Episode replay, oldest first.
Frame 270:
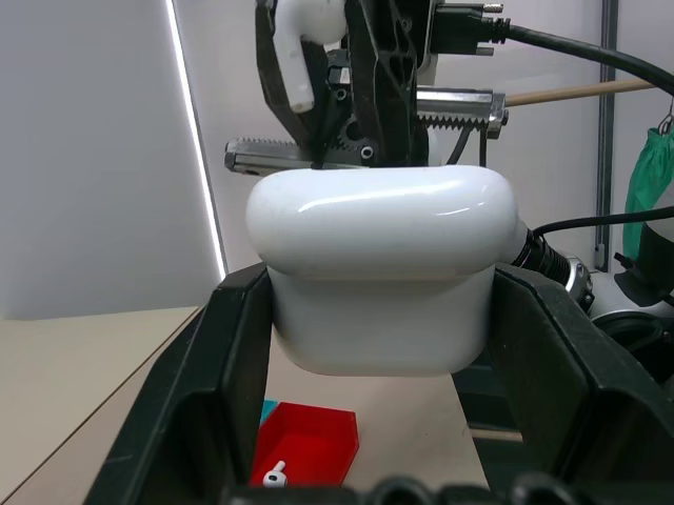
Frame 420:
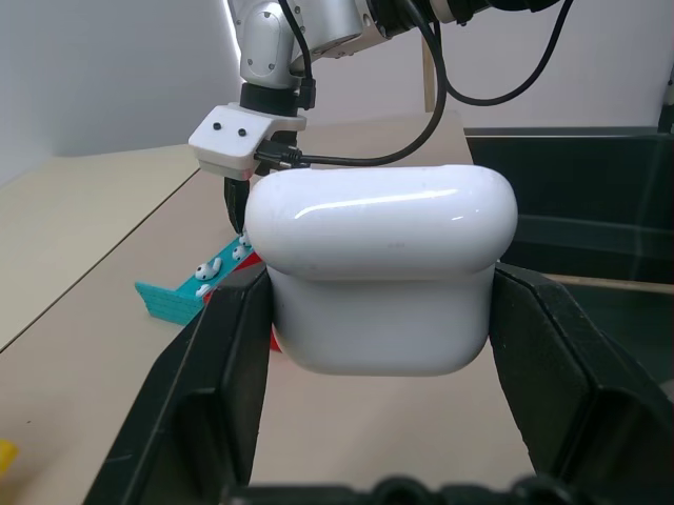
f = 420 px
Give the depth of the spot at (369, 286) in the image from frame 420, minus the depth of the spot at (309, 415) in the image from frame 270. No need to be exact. -273 millimetres
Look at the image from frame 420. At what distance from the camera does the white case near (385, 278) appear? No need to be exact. about 81 millimetres
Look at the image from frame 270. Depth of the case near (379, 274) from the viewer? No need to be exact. about 79 millimetres
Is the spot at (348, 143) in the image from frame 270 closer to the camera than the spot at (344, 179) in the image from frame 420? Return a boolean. false
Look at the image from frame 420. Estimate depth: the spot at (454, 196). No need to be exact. about 74 millimetres
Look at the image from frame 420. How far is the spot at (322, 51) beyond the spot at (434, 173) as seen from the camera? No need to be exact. about 236 millimetres
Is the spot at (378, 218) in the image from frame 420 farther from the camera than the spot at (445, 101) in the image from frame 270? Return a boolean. false
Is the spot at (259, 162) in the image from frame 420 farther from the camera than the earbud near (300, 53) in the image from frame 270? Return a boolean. true
